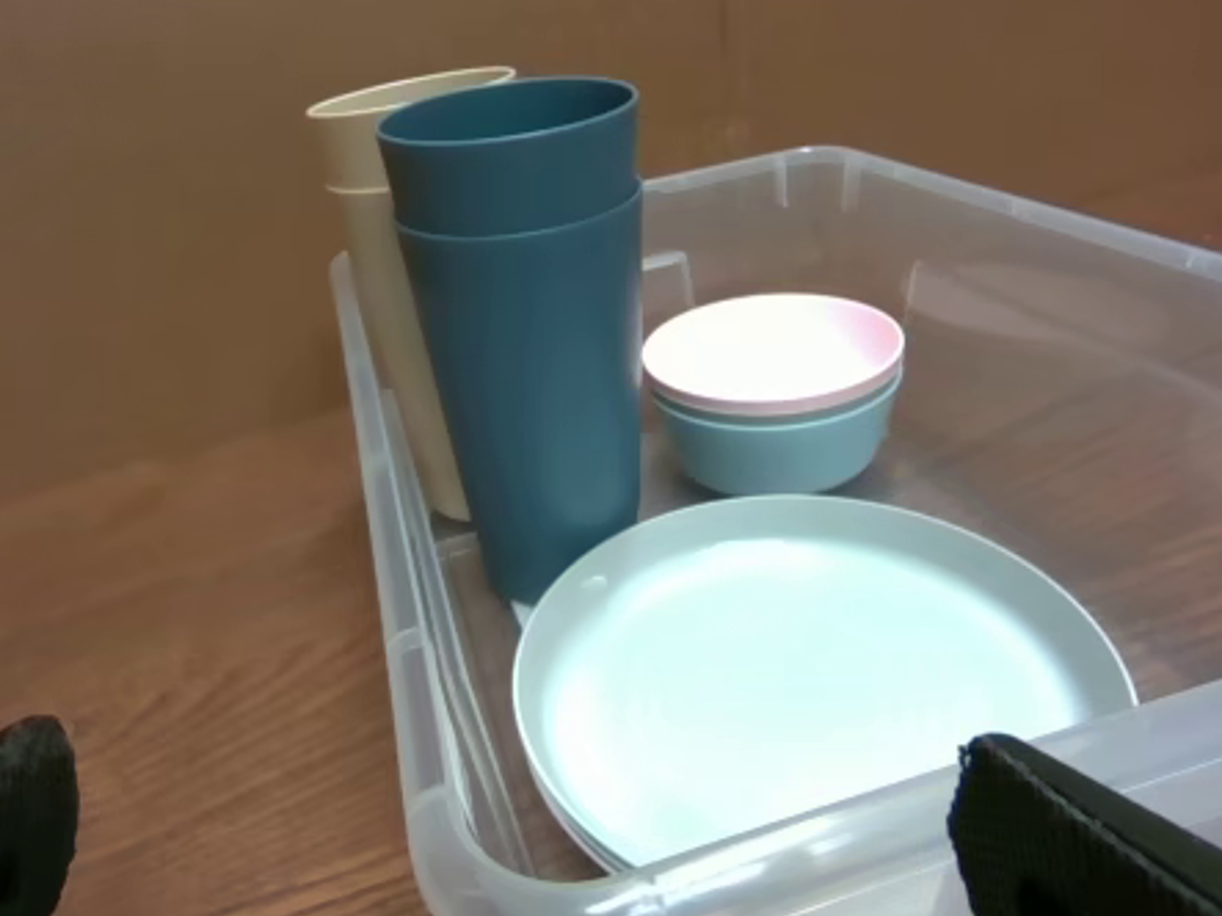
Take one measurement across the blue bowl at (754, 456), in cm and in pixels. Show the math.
Real span ≈ 9.0 cm
Edges: (678, 448), (884, 432)
Span in the image = √((884 − 678)² + (448 − 432)²) = 207 px
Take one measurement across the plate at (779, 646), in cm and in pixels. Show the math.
Real span ≈ 18.7 cm
Edges: (523, 732), (1032, 568)
Span in the image = √((1032 − 523)² + (732 − 568)²) = 535 px
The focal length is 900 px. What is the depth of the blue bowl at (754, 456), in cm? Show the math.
Distance from the camera = focal length × real span ÷ span in the image = 900 × 9.0 ÷ 207 = 39.1 cm
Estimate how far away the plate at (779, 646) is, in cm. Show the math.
Distance from the camera = focal length × real span ÷ span in the image = 900 × 18.7 ÷ 535 = 31.5 cm
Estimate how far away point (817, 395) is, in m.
0.37
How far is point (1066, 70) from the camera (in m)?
0.70
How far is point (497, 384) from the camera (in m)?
0.32
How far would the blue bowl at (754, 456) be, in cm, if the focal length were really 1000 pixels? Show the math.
Distance from the camera = focal length × real span ÷ span in the image = 1000 × 9.0 ÷ 207 = 43.5 cm
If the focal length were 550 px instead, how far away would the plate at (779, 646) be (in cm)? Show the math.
Distance from the camera = focal length × real span ÷ span in the image = 550 × 18.7 ÷ 535 = 19.2 cm
